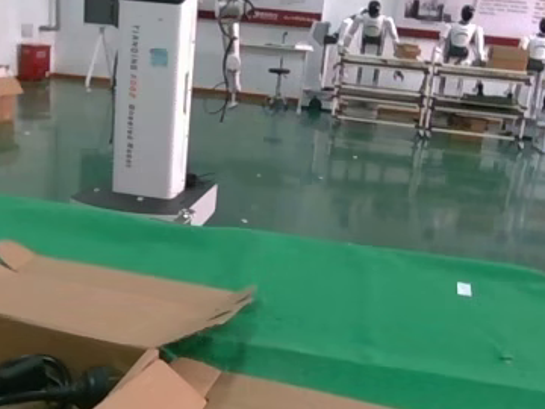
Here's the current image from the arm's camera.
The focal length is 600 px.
How far is the spot at x=59, y=329 from where the picture was taken? Reply in plain English.
Answer: Roughly 1.5 feet.
Which is the closer of the two, the spot at x=541, y=64 or the spot at x=256, y=91? Reply in plain English.
Answer: The spot at x=541, y=64, I think.
I need the depth offset of the spot at x=456, y=144 relative to the spot at x=126, y=100, please. Reply in plain English.
Answer: Something like 10.5 feet.
